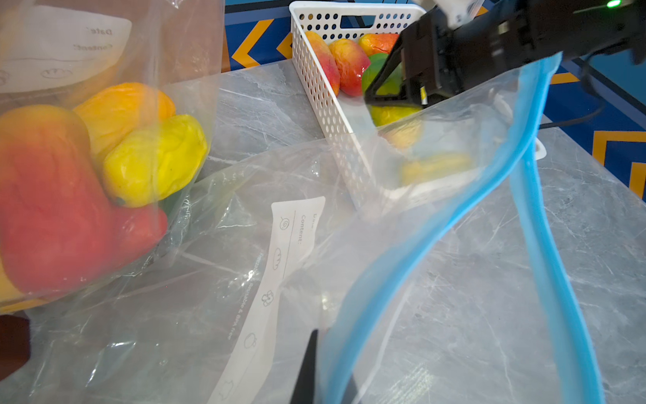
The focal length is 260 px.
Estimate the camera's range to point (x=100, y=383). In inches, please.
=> 8.7 inches
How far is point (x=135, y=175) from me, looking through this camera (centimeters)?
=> 19.3 centimeters
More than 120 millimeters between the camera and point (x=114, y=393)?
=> Yes
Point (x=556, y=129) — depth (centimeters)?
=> 50.2 centimeters
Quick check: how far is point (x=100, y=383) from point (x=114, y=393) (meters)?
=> 0.014 meters
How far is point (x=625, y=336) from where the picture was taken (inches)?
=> 12.5 inches
